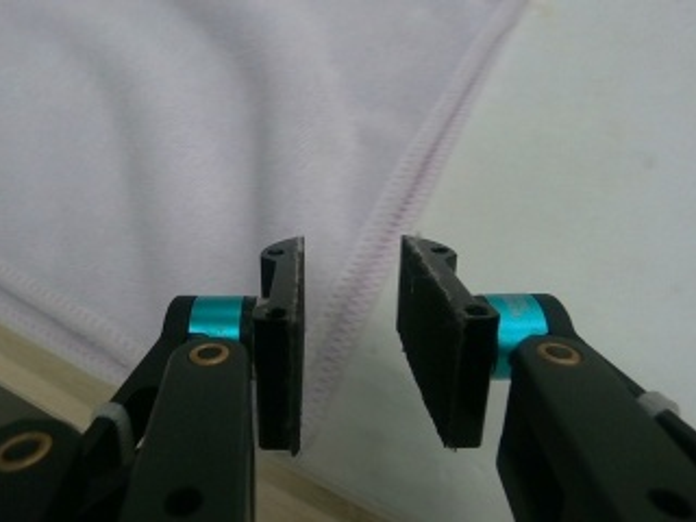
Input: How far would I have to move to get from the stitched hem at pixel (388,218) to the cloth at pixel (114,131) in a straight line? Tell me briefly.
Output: I get 107 millimetres.
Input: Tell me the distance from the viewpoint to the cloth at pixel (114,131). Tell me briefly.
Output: It's about 167 millimetres away.
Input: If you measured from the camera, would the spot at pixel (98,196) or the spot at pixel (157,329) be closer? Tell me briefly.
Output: The spot at pixel (157,329) is the nearer one.
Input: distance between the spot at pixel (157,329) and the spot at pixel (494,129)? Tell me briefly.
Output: Roughly 124 millimetres.
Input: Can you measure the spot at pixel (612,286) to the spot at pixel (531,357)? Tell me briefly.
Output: Estimated: 74 millimetres.
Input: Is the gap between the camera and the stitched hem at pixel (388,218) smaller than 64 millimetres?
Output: nope
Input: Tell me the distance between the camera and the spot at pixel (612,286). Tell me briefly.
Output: Maybe 131 millimetres.
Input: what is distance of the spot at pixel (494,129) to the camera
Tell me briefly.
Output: The depth is 162 millimetres.
